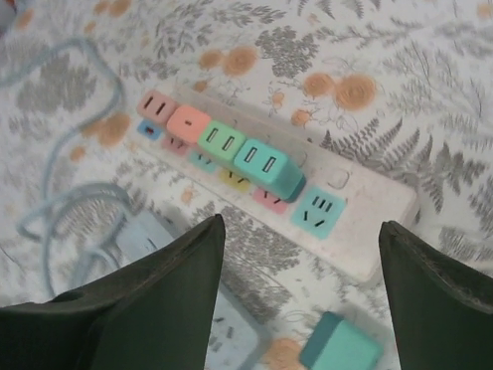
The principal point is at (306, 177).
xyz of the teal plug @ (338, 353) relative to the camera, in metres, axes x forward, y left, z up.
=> (0.261, -0.022, -0.118)
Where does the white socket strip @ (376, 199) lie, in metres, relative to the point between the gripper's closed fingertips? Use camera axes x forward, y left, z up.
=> (0.142, -0.054, 0.003)
